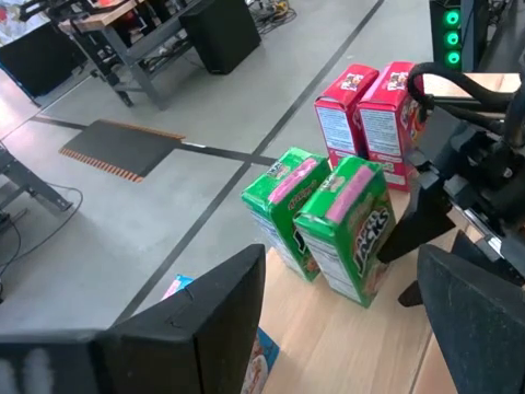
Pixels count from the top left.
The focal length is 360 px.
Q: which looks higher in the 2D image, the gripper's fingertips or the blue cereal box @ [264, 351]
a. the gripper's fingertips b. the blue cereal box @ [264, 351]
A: a
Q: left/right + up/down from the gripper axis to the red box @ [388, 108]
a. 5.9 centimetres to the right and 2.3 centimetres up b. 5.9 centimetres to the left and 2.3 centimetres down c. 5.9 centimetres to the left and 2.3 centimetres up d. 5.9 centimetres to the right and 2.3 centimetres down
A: a
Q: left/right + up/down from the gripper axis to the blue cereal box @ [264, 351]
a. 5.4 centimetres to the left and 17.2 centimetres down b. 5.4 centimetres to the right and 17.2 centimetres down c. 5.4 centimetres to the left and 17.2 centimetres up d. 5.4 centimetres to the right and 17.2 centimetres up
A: a
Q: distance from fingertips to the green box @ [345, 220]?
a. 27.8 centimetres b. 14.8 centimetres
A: b
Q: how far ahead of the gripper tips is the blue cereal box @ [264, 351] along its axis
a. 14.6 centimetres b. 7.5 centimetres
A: a
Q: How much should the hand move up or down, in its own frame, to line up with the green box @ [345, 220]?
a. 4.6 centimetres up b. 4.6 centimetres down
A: b
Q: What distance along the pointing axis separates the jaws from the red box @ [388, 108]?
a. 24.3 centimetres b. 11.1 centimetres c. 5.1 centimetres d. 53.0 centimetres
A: a
